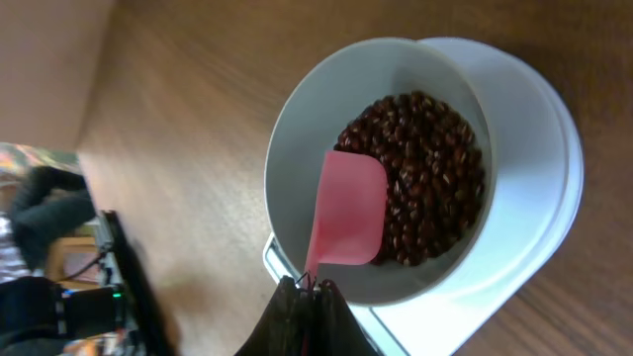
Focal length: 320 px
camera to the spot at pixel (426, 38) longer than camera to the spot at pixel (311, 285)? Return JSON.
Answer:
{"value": true}
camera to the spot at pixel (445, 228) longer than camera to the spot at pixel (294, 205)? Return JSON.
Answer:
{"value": false}
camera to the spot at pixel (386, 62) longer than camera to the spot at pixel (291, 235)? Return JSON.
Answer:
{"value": false}
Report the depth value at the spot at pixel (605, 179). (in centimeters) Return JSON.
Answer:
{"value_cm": 15.3}
